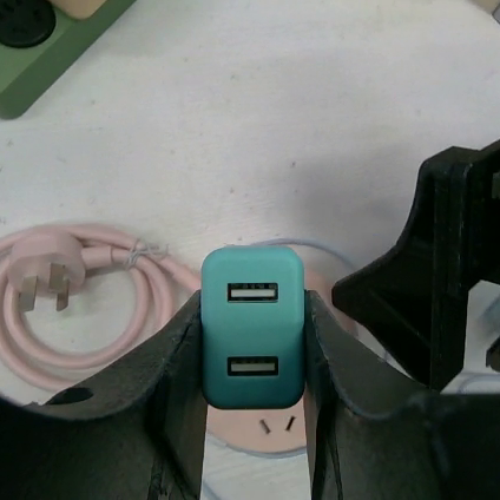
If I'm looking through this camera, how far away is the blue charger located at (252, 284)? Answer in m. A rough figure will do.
0.11
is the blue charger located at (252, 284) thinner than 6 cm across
Yes
